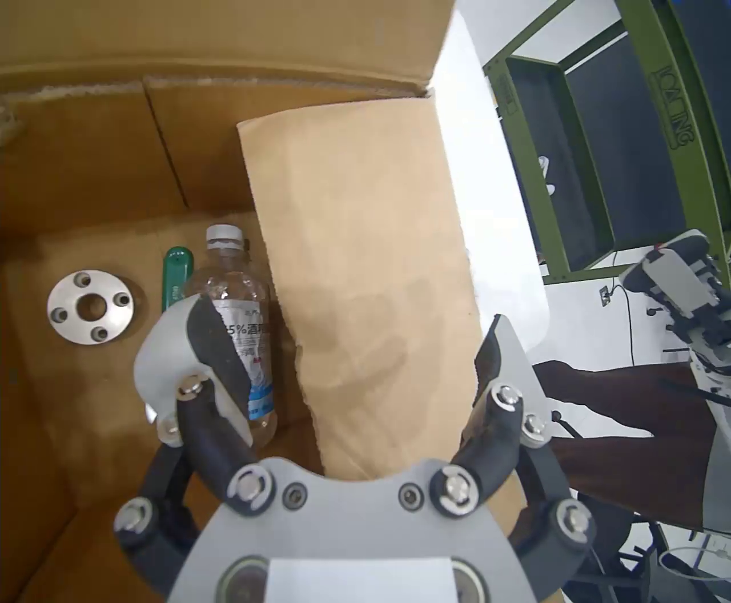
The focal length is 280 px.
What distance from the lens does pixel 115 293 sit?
0.220 meters

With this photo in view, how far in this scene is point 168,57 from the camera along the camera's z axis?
4.30 inches

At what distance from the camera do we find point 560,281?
780mm

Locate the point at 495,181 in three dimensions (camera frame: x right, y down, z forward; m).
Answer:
(0.223, -0.196, 0.428)

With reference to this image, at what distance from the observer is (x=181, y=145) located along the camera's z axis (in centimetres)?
15.9

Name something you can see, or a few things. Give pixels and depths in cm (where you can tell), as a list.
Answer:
- round metal flange [90,306]: 21.6 cm
- clear plastic bottle [238,286]

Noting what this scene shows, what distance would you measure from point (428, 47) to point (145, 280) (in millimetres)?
273

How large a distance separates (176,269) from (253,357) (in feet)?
0.363

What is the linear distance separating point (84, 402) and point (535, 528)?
306 millimetres

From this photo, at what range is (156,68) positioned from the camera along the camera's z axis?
0.111 metres

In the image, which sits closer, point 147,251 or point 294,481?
point 294,481

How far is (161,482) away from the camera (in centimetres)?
7.3

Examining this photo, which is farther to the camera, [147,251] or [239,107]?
[147,251]

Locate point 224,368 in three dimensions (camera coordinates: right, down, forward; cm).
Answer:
(-4.6, 2.2, 9.5)

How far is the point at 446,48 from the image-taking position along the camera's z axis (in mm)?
400

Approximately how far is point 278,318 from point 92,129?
0.194 meters

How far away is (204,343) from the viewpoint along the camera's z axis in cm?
9.0

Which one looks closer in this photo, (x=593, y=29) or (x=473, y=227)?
(x=473, y=227)
